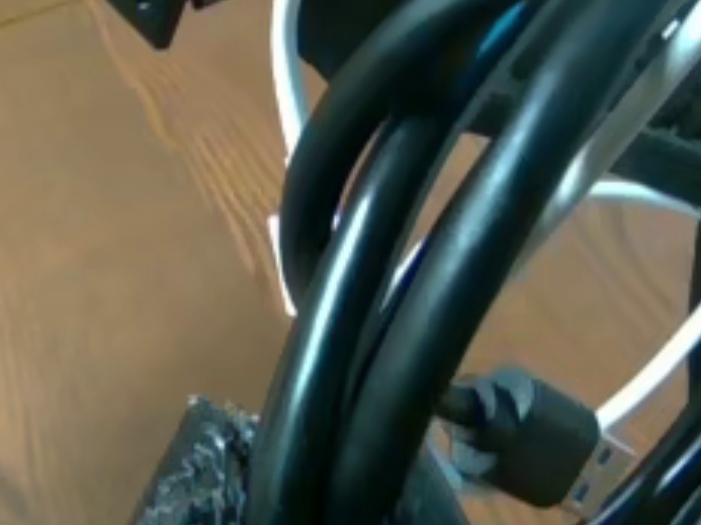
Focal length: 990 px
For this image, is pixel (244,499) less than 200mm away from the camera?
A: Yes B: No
A
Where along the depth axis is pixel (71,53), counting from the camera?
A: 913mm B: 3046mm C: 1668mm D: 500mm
A
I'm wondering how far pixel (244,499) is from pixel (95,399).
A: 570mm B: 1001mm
A
